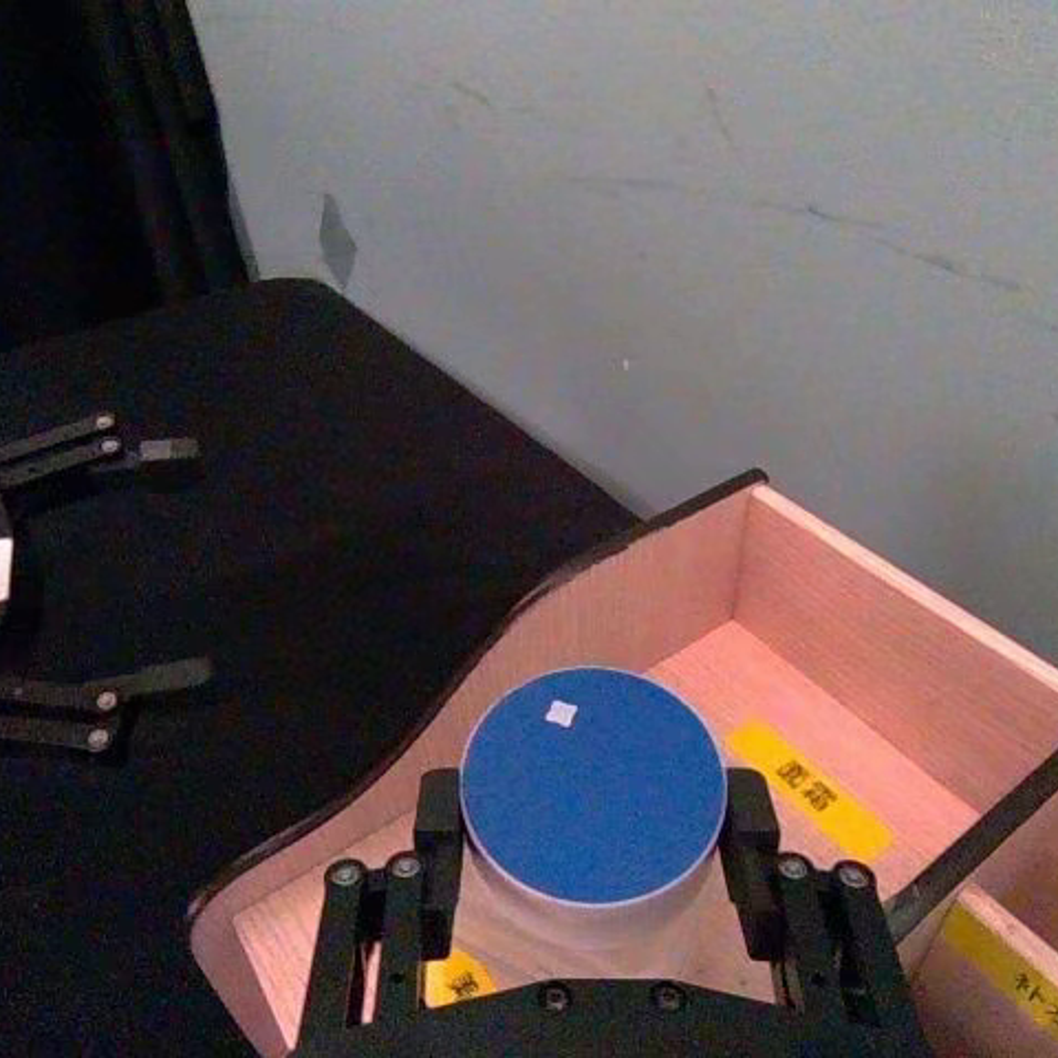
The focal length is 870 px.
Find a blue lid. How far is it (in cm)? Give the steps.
Position in the image: (587, 787)
Edge pixels: (461, 787), (726, 787)
Size in pixels = 726 − 461 = 265 px
Physical size ≈ 4.6 cm
Depth = focal length × physical size / size in pixels = 870 × 4.6 / 265 = 15.1 cm
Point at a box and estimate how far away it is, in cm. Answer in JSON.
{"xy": [580, 607], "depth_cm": 23.5}
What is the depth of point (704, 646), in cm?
27.8
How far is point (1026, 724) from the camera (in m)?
0.20
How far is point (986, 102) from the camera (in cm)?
24.5
